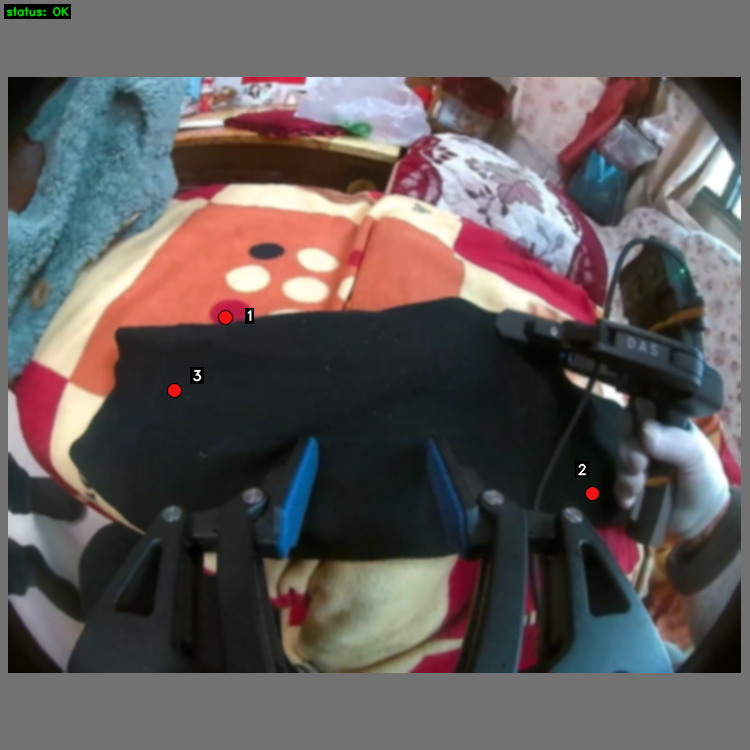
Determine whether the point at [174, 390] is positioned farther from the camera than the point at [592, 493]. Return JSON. {"value": false}
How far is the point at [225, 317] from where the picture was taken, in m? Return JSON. {"value_m": 0.182}
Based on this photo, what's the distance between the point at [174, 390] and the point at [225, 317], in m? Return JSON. {"value_m": 0.081}
